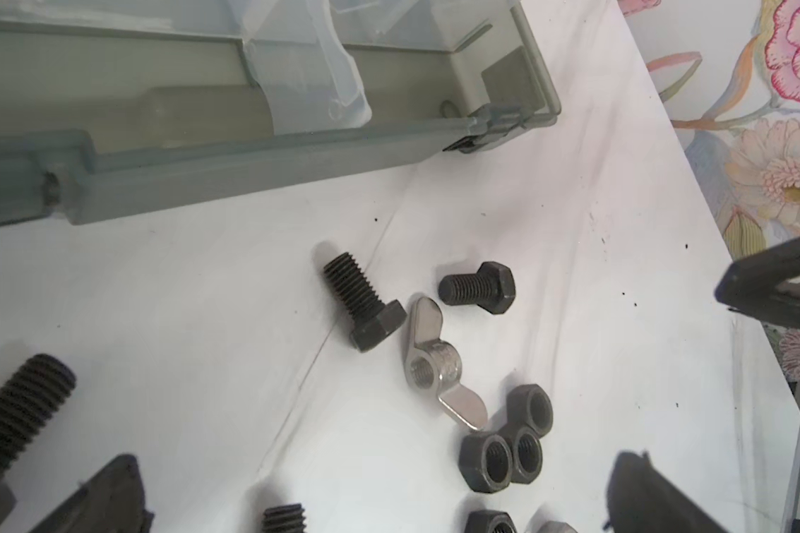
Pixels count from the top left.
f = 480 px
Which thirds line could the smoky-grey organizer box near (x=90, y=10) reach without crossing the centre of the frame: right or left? Left
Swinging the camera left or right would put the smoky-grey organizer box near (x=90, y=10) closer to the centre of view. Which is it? Left
